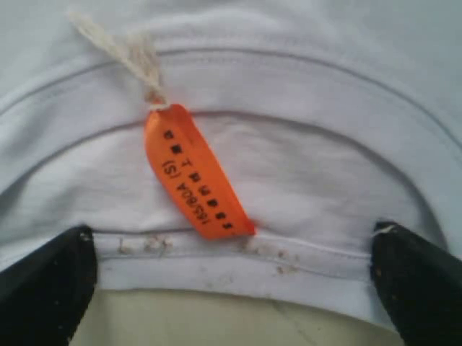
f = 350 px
Operator: In the image from the wrist camera, what shift lines the gripper up on the white T-shirt at (325, 102), in m?
Robot: 0.03 m right and 0.05 m up
Operator: Robot, how far are your fingertips from the orange neck tag at (185, 165), in m?
Robot: 0.04 m
